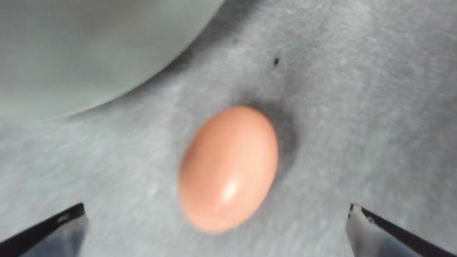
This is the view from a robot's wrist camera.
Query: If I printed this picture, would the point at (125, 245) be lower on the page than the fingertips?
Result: yes
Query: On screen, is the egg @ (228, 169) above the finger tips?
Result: yes
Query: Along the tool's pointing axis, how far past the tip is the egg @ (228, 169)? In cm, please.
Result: 3.2 cm
